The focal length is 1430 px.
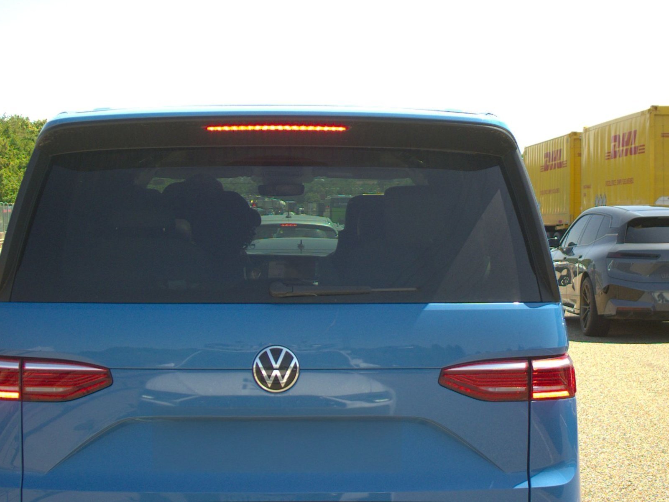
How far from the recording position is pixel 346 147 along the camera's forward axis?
4.14m

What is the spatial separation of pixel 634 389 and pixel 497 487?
30.0 feet

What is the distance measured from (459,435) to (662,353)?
1291 centimetres

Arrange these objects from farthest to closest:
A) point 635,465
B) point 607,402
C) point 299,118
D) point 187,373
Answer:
point 607,402, point 635,465, point 299,118, point 187,373

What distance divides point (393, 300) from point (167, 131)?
2.62 ft

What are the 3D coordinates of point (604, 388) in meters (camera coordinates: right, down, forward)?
(2.45, 1.24, 13.02)

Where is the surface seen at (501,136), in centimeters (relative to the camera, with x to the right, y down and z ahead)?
(49, -33, 418)

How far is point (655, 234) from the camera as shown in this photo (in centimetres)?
1763

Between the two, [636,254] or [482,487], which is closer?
[482,487]

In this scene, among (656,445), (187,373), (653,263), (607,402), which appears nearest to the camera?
(187,373)

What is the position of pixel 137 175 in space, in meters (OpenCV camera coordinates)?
(-0.56, -0.21, 4.10)

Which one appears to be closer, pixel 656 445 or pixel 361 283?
pixel 361 283

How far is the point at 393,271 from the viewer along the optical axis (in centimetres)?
409

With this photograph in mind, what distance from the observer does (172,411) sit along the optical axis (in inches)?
159

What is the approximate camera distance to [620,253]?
58.7 ft

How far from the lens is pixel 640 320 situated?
17842mm

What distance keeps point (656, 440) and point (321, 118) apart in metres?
6.29

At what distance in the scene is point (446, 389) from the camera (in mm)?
3984

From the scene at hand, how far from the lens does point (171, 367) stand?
158 inches

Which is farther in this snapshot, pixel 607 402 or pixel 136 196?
pixel 607 402

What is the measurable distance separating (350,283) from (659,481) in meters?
4.90

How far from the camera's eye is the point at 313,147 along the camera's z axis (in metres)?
4.13

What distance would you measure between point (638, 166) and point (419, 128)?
31102 mm
